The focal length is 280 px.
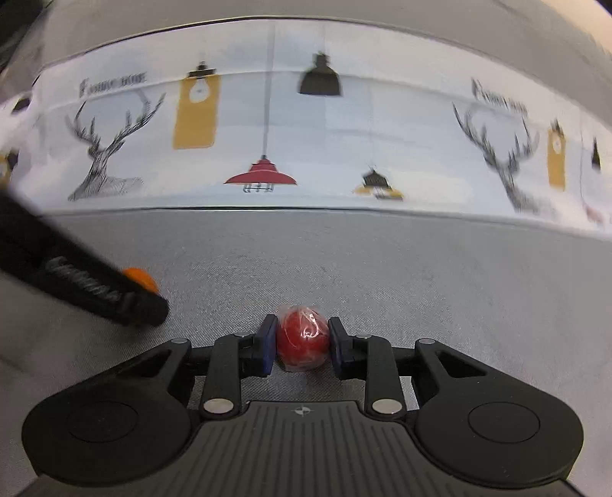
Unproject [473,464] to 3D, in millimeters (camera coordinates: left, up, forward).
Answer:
(-31, -38, 34)

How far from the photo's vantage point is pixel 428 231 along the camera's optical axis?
256 mm

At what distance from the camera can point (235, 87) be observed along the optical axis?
1.078 feet

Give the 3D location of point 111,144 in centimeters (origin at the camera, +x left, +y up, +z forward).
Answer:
(28.9, 16.9, 33.5)

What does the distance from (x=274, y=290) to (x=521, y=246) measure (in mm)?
267

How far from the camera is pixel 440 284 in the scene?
19.9cm

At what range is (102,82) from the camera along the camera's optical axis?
301 mm

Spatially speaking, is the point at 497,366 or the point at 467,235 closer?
the point at 497,366

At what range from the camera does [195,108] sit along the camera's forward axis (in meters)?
0.334

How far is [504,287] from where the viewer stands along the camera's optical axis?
0.197 m

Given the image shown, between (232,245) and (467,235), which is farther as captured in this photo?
(467,235)

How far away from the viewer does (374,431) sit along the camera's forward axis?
49 mm

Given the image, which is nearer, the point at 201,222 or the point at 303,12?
the point at 201,222

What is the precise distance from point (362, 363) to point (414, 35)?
1.417 feet

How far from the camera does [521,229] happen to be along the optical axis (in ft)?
0.900

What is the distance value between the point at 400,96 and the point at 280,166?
19.6 centimetres

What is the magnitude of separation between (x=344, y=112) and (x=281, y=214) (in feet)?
0.595
